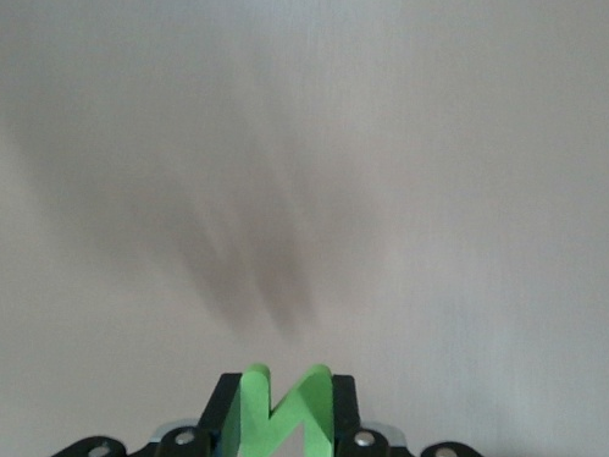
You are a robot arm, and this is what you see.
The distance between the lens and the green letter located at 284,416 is 14.7cm.
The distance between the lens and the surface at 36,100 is 19.6cm.
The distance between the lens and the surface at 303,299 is 20.0cm.
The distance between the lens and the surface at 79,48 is 19.2cm.
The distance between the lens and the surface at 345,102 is 18.8cm.
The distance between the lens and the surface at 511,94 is 18.4cm.
